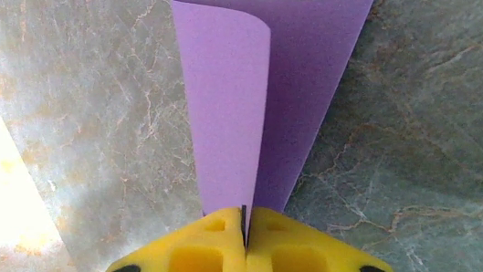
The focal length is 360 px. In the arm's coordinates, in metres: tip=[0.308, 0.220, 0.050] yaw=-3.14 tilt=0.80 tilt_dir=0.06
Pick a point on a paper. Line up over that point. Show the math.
Paper: at (265, 60)
Spot straight below the gripper: (324, 167)
Error right in the image ≈ -0.017 m
Error up in the image ≈ 0.035 m
Image right, in the arm's axes = (cos(yaw), sin(yaw)) = (cos(-3.14), sin(-3.14)) = (-1.000, -0.002)
Image up, in the arm's axes = (-sin(yaw), cos(yaw)) = (0.002, -1.000)
Move = error right · image right + error up · image up = -0.017 · (-1.000, -0.002) + 0.035 · (0.002, -1.000) = (0.017, -0.035) m
Goal = tip + move = (0.308, 0.220) + (0.017, -0.035) = (0.325, 0.185) m
Length of the move = √(0.017² + (-0.035)²) = 0.039 m
Lined up already (within 0.02 m)? 0.039 ≥ 0.02, so no
